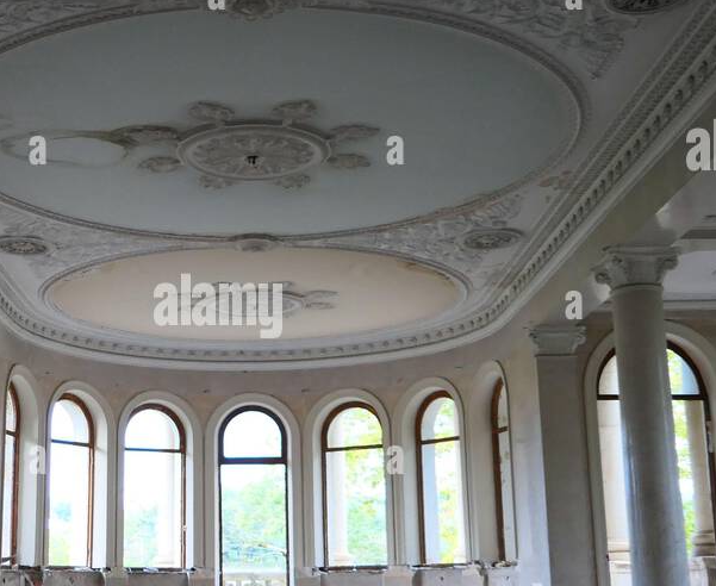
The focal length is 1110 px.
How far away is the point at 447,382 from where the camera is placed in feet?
66.2

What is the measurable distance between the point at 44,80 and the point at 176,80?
1.17m

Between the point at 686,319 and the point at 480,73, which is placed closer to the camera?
the point at 480,73

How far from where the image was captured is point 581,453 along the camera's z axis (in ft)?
52.9

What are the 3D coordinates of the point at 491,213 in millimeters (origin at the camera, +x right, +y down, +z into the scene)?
(1608, -960, 14113)

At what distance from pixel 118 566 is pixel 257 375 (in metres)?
4.56

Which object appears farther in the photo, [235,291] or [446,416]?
[446,416]

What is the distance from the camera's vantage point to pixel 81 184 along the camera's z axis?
486 inches

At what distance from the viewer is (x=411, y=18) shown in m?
9.12

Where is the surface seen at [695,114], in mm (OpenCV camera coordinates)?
(2879, -1524, 10207)

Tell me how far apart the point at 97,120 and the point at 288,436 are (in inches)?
461

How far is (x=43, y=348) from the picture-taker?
18.9 meters

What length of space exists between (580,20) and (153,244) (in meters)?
7.23

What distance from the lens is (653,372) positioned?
41.7 feet

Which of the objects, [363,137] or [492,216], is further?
[492,216]

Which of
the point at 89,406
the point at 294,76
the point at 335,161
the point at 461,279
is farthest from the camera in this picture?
the point at 89,406

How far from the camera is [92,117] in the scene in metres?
10.6

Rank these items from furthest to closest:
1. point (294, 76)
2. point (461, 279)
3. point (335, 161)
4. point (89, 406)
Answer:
1. point (89, 406)
2. point (461, 279)
3. point (335, 161)
4. point (294, 76)

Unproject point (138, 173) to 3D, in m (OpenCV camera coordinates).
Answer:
(-2.41, -1.31, 12.11)

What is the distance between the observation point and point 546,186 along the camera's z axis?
43.3 feet

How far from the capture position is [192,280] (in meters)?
16.8

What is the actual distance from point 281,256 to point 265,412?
6.74 metres

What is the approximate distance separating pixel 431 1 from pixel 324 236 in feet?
20.1
